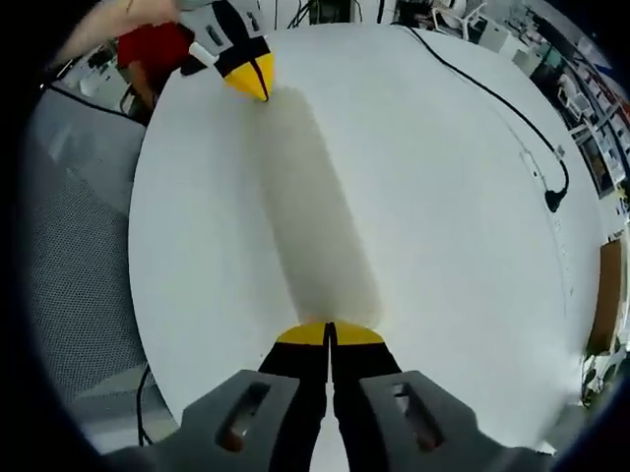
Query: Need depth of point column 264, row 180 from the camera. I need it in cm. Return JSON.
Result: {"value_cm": 18.8}
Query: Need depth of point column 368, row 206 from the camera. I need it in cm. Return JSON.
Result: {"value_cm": 18.0}
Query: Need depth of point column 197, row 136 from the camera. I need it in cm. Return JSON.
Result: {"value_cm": 21.0}
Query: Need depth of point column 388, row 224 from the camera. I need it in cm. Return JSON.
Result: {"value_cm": 17.5}
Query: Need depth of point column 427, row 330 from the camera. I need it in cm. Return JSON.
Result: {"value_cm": 15.0}
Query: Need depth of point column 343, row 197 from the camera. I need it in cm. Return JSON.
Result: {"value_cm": 18.2}
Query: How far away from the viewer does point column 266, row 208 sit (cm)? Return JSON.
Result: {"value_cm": 18.0}
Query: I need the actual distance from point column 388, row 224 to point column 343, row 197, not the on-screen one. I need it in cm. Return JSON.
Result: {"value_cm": 4.7}
